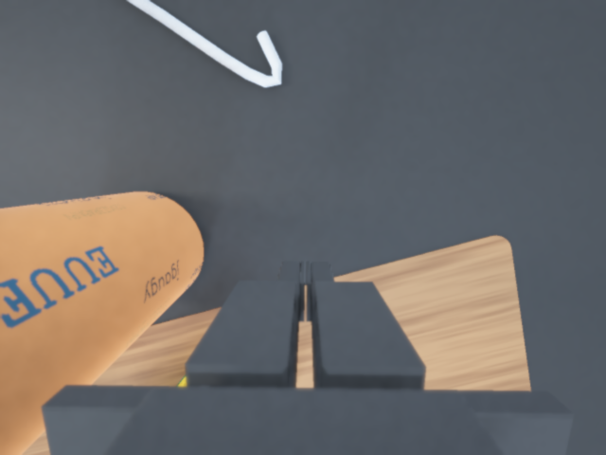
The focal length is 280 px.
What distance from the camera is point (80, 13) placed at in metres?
0.143

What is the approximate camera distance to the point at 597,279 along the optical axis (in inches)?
6.68

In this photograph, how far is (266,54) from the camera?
142 millimetres

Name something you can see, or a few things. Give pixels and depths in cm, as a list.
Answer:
- can [82, 293]: 7.7 cm

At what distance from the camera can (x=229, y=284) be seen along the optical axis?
172 millimetres

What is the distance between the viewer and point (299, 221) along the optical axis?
164 mm

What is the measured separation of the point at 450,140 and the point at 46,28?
223mm

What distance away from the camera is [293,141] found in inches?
6.09

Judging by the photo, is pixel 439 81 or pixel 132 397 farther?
pixel 439 81

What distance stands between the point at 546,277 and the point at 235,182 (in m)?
0.198

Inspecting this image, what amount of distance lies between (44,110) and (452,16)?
22.4 centimetres

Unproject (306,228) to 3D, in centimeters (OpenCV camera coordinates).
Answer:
(0.2, 0.1, 16.5)

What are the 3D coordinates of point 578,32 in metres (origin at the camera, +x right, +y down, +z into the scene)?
(0.142, -0.101, 0.143)

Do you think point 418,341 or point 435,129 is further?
point 418,341

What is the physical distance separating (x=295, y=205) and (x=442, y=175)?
0.086 metres

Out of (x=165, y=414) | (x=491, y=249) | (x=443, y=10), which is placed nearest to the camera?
(x=165, y=414)

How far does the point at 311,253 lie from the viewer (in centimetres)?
16.8

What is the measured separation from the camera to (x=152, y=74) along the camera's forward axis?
148 mm
